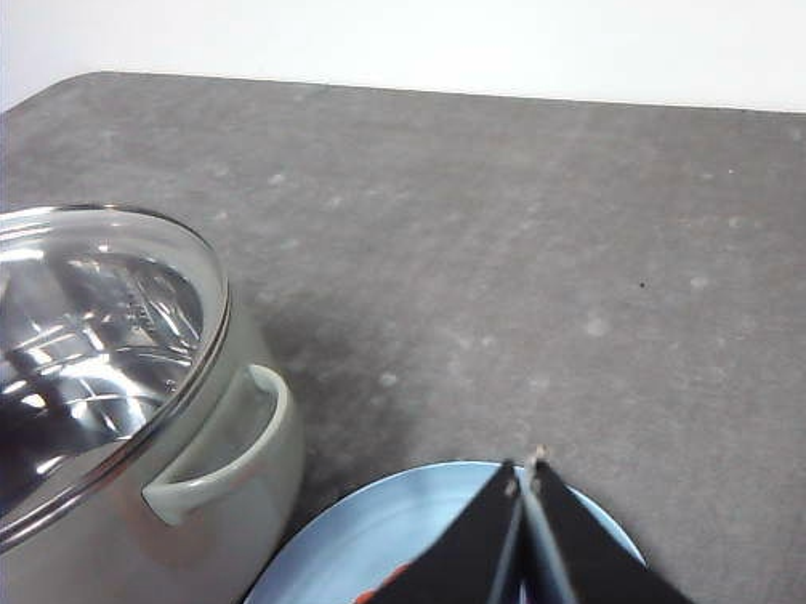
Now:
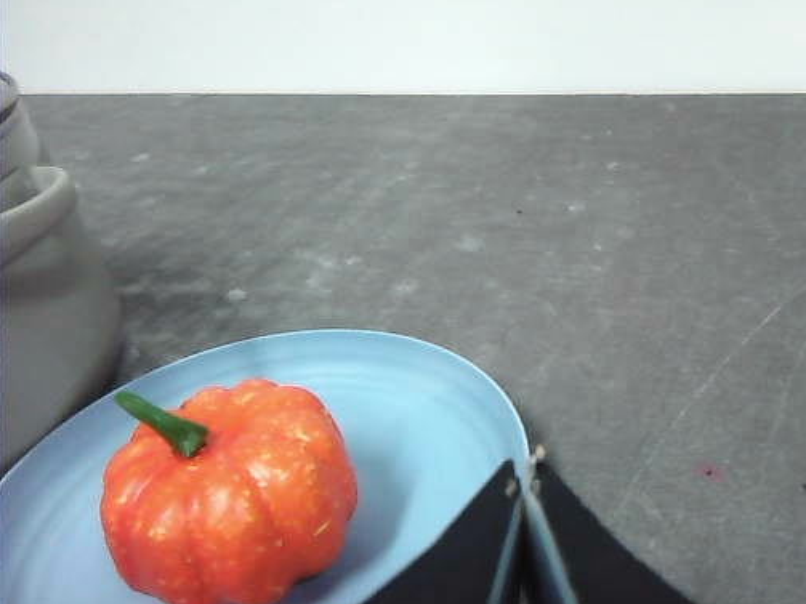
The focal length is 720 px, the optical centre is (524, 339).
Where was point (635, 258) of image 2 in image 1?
[758, 361]
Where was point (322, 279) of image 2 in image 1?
[462, 365]
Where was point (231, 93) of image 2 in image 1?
[349, 86]
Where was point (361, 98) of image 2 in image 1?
[476, 100]
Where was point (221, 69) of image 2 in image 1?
[340, 62]
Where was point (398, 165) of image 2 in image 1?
[520, 208]
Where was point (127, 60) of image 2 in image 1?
[248, 47]
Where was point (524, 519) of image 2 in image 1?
on the gripper
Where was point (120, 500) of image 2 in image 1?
out of view
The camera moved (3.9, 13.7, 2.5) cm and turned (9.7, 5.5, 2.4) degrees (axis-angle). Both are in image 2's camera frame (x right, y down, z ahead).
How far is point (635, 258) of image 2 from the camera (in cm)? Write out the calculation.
Match in image 1: (758, 361)
Lens distortion: small
Without the rotation = (758, 361) rotated by (-9.7, -5.5, -2.4) degrees = (690, 474)
Shift in y = 474 - 258 = 216 px
Pixels from centre = 474 - 339 = 135 px
Depth = (focal length * move down - pixels from centre * move ahead) / shift = (720 * 13.7 - 135 * 2.5) / 216 = (9864 - 337.5) / 216 = 9526.5 / 216 = 44.1 cm
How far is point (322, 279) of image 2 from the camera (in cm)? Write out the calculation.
Match in image 1: (462, 365)
Lens distortion: small
Without the rotation = (462, 365) rotated by (-9.7, -5.5, -2.4) degrees = (393, 494)
Shift in y = 494 - 279 = 215 px
Pixels from centre = 494 - 339 = 155 px
Depth = (focal length * move down - pixels from centre * move ahead) / shift = (720 * 13.7 - 155 * 2.5) / 215 = (9864 - 387.5) / 215 = 9476.5 / 215 = 44.1 cm
